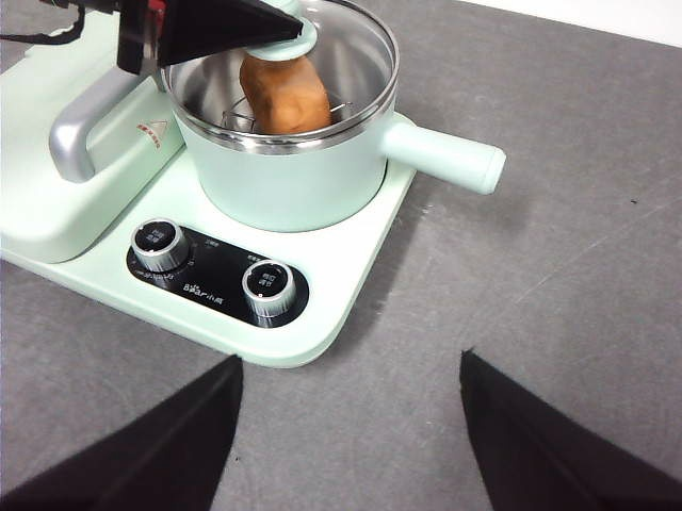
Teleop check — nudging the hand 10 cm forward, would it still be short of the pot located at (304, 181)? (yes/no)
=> yes
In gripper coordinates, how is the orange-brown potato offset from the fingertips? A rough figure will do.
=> 4 cm to the left, 6 cm up and 24 cm forward in the hand's frame.
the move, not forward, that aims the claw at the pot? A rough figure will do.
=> 3 cm to the left and 0 cm up, roughly.
